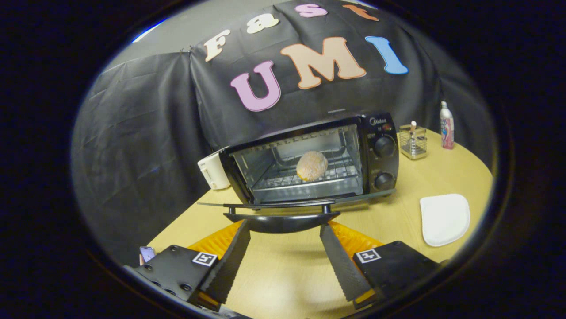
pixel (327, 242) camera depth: 10.7 centimetres
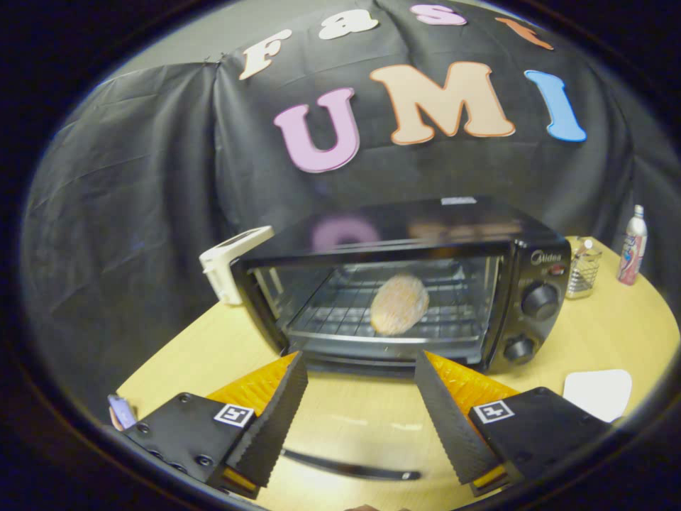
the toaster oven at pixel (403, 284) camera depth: 23.9 centimetres
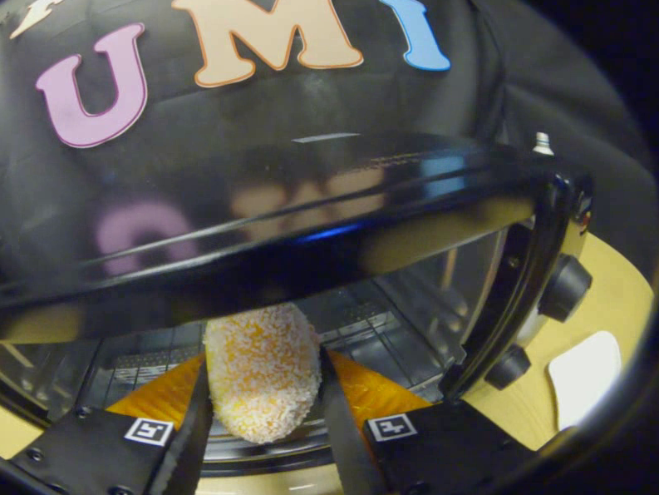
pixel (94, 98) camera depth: 31.1 centimetres
